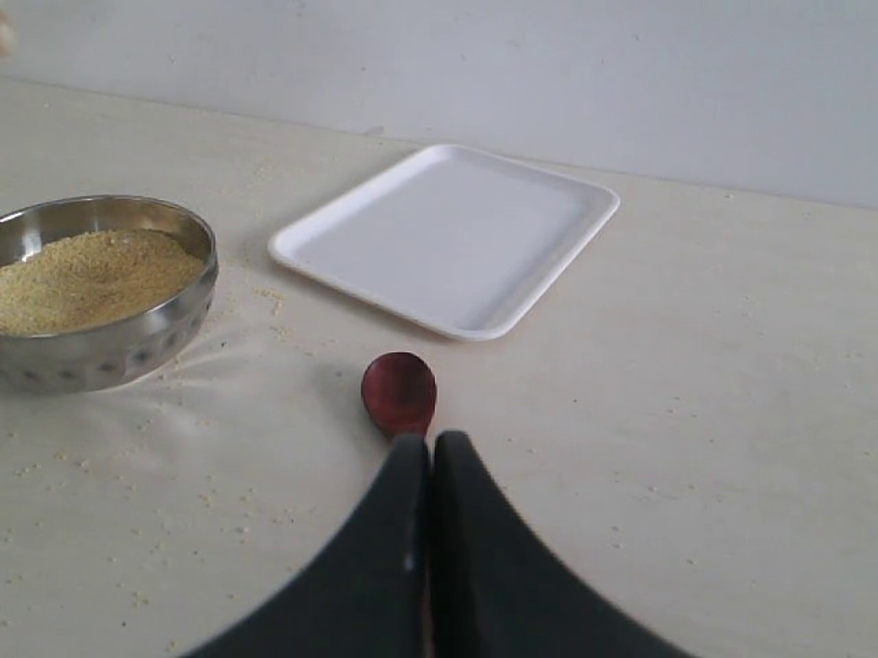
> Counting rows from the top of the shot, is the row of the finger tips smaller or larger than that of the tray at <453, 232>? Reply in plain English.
The row number is larger for the finger tips.
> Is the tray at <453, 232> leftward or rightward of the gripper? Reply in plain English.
In this image, the tray at <453, 232> sits on the gripper's right.
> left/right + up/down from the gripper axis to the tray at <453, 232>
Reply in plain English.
To line the gripper up with the tray at <453, 232> in its own frame, it should move 1.9 cm right and 6.6 cm down.
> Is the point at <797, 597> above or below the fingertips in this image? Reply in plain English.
The point at <797, 597> appears below the fingertips in the image.
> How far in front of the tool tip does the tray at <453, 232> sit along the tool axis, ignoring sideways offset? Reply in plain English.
The gripper's remaining advance to be level with the tray at <453, 232> is 42.6 cm.
